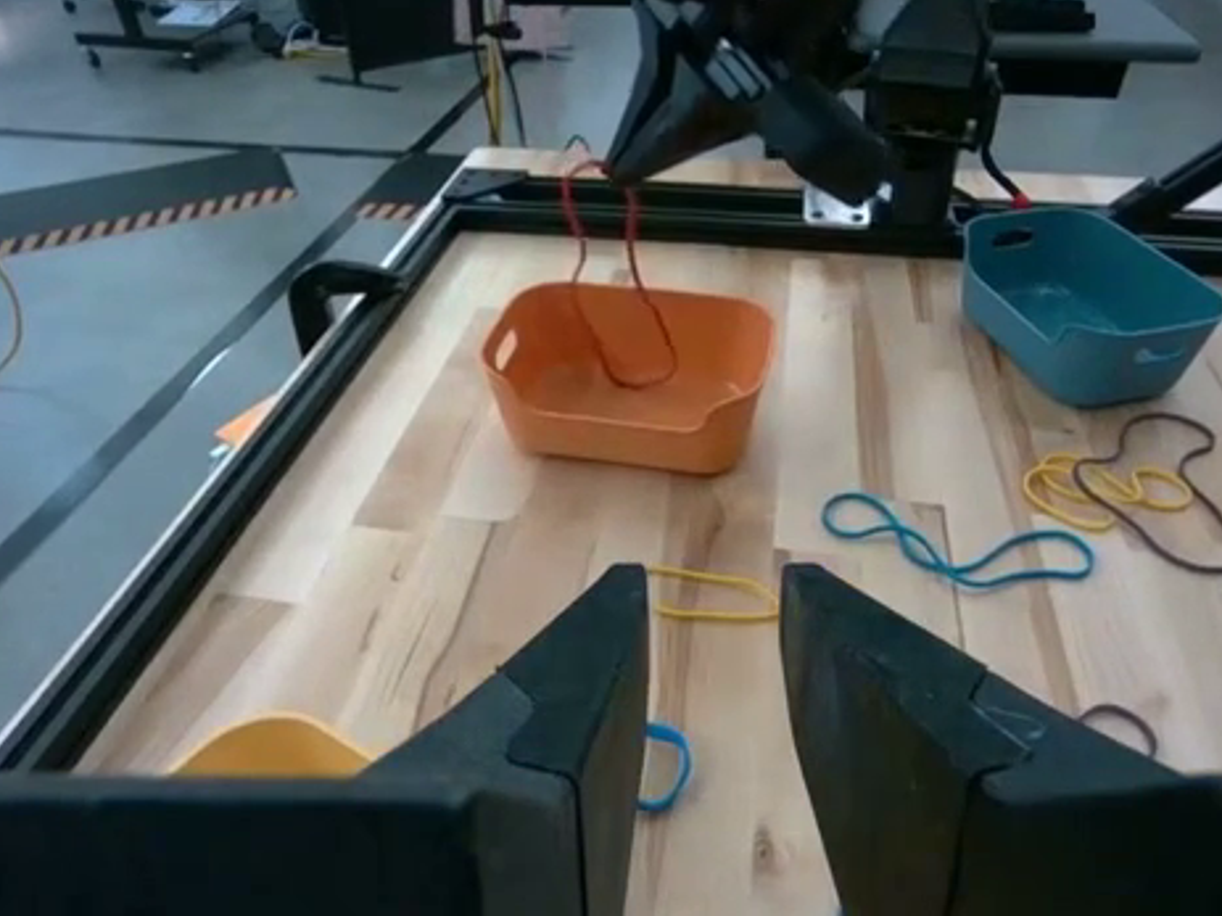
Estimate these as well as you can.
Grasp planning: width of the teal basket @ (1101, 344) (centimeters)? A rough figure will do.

16 centimeters

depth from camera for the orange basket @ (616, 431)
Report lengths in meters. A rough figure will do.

0.45 meters

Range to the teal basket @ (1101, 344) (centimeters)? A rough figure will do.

47 centimeters

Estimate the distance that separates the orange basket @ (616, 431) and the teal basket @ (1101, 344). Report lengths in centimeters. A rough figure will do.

27 centimeters

